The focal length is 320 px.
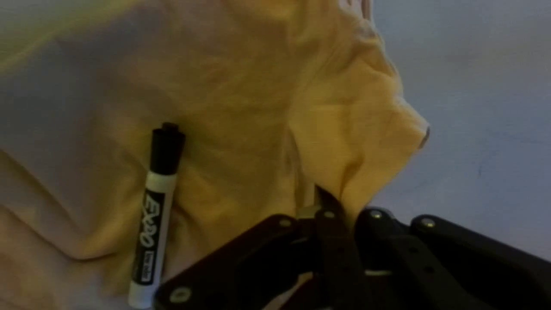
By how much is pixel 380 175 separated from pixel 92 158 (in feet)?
0.560

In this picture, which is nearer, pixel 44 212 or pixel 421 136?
pixel 421 136

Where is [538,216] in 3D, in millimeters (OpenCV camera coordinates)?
(185, 42, 223)

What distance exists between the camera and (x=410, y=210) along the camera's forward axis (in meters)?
0.220

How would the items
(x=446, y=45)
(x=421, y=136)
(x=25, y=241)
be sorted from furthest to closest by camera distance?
(x=25, y=241), (x=446, y=45), (x=421, y=136)

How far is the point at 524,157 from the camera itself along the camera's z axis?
0.206 m

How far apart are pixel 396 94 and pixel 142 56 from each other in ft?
0.448

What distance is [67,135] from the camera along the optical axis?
0.189 metres

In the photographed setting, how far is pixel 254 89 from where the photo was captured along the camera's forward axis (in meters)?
0.183

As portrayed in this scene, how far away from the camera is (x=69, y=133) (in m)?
0.189

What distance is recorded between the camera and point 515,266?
0.096 m

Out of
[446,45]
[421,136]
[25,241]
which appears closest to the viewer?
[421,136]

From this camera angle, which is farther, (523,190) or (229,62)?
(523,190)

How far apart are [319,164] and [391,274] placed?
0.067 meters

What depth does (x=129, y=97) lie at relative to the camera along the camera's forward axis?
0.608ft

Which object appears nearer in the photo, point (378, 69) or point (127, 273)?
point (378, 69)

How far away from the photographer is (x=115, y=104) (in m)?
0.187

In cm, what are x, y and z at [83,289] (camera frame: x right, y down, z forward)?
(-13.6, 9.3, 22.2)

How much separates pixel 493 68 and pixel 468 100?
2.2 centimetres

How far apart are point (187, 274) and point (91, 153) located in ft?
0.463

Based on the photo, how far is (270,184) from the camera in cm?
19.6

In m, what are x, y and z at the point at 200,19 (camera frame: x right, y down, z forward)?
(-0.041, -0.074, 0.170)
